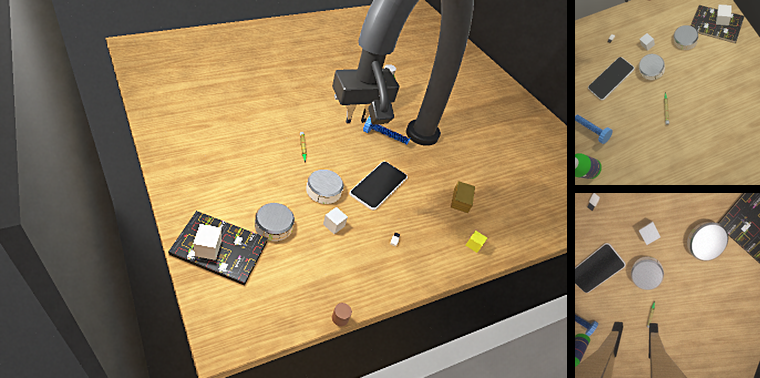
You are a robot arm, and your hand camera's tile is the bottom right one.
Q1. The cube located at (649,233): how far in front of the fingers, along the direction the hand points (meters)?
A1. Close to 0.227 meters.

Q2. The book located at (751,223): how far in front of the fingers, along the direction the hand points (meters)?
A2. Close to 0.253 meters.

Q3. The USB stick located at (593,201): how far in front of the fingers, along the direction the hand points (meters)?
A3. Close to 0.255 meters.

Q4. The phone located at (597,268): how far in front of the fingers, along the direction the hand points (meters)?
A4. Close to 0.251 meters.

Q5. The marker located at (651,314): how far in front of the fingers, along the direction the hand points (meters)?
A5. Close to 0.246 meters.

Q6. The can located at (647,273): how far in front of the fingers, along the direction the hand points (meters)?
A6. Close to 0.225 meters.

